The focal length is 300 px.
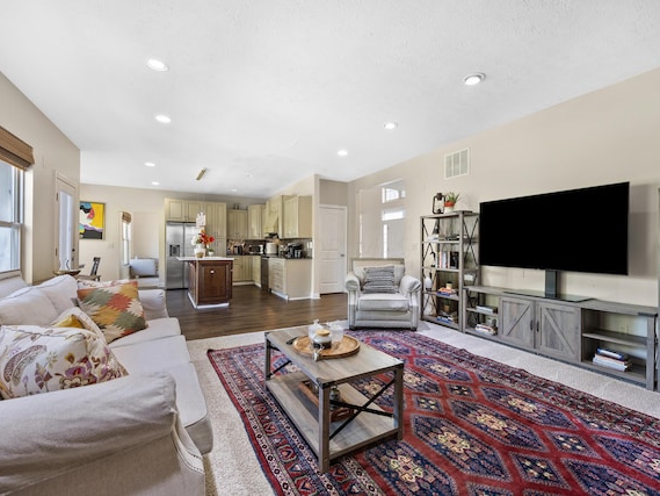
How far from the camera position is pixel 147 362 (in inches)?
70.8

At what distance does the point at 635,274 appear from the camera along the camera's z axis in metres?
2.69

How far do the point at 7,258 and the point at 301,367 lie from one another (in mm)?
3403

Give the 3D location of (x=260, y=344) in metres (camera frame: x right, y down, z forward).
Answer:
(-0.76, 1.06, 3.37)

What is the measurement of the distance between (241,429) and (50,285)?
1598 millimetres

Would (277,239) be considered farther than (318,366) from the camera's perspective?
Yes

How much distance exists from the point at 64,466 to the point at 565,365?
354 centimetres

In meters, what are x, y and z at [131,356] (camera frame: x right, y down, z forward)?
(-1.22, 0.67, 1.91)

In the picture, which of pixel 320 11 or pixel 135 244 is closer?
pixel 320 11

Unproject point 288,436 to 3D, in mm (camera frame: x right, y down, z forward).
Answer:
(-243, 1107, 1795)

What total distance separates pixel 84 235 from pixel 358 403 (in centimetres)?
831

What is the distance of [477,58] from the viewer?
2.41 metres

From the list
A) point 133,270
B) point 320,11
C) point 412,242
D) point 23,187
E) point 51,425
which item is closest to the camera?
point 51,425

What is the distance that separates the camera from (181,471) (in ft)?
3.09

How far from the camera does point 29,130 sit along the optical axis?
325 cm

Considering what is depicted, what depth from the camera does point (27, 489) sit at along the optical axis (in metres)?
0.75

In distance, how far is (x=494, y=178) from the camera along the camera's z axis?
3.85 m

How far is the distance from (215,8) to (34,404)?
2.24 m

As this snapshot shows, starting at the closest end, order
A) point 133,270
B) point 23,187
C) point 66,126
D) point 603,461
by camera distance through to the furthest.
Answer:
1. point 603,461
2. point 23,187
3. point 66,126
4. point 133,270

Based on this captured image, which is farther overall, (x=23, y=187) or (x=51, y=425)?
(x=23, y=187)

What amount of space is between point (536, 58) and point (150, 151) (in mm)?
5160

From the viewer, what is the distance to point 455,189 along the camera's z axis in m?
4.37

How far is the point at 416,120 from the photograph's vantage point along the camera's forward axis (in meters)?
3.58
